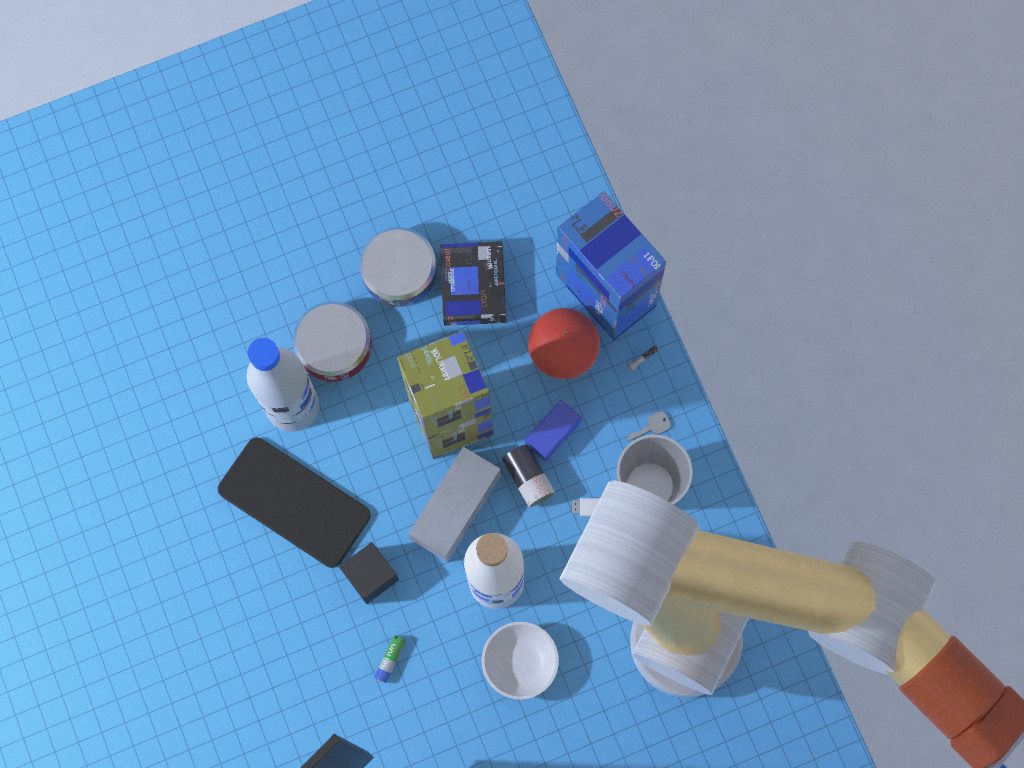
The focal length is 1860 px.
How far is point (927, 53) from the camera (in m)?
2.951
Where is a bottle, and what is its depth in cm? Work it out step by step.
Pixel: (281, 386)
Edges: (255, 396), (305, 371)
Apparent size = √((305 − 255)² + (396 − 371)²) = 56 px
Physical size ≈ 5.7 cm
Depth = focal length × physical size ÷ apparent size = 1860 × 5.7 ÷ 56 = 189.3 cm
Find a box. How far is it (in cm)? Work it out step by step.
Pixel: (473, 283)
Edges: (471, 243), (474, 323)
Apparent size = √((474 − 471)² + (323 − 243)²) = 80 px
Physical size ≈ 9.2 cm
Depth = focal length × physical size ÷ apparent size = 1860 × 9.2 ÷ 80 = 213.9 cm
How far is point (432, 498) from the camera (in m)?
1.995
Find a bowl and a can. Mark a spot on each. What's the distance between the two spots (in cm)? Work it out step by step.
Bowl: at (520, 660), depth ≈ 199.0 cm
Can: at (332, 341), depth ≈ 204.5 cm
Gap in the image plane ≈ 40.0 cm
Depth gap = 204.5 − 199.0 = 5.5 cm
Straight-line distance = √(gap in the image plane² + depth gap²) = √(40.0² + 5.5²) = 40.4 cm
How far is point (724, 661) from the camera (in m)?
1.871
